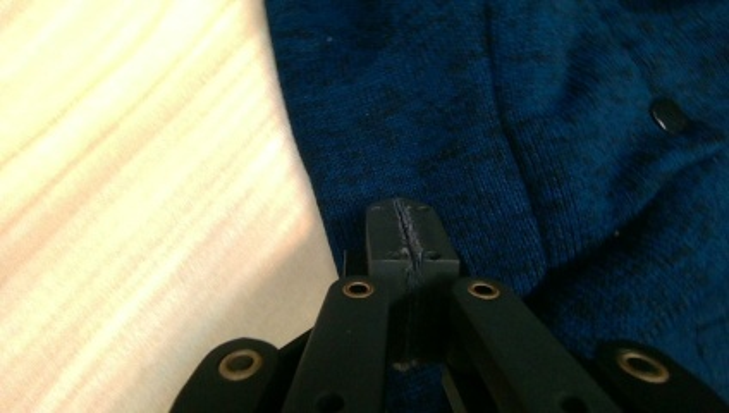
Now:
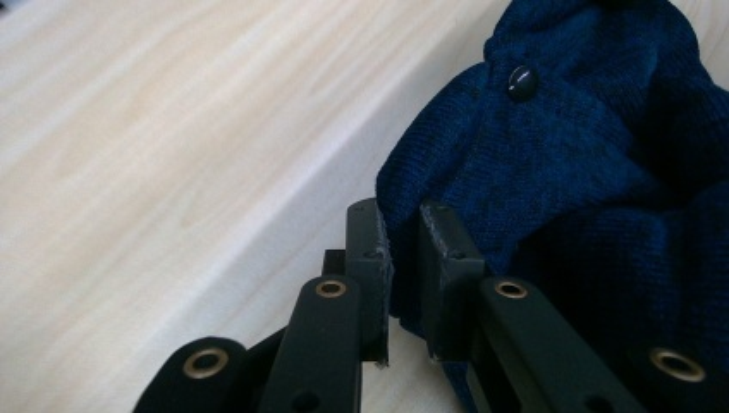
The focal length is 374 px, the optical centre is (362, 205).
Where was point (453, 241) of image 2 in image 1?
on the gripper
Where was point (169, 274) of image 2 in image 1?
out of view
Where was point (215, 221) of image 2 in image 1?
out of view
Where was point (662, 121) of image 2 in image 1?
out of view
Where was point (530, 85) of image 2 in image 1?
moved
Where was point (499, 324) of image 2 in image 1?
on the gripper
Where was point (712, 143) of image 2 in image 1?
out of view
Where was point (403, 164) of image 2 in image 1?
moved
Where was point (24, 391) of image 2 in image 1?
out of view
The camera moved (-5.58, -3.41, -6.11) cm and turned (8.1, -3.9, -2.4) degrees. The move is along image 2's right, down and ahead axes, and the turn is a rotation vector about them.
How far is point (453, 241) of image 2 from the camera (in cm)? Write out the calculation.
Match in image 1: it moves with the camera, so can't triangulate
Depth by eye ≈ 8.0 cm
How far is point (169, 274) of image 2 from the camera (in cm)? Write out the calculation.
Match in image 1: out of view, so can't triangulate
Depth by eye ≈ 17.8 cm
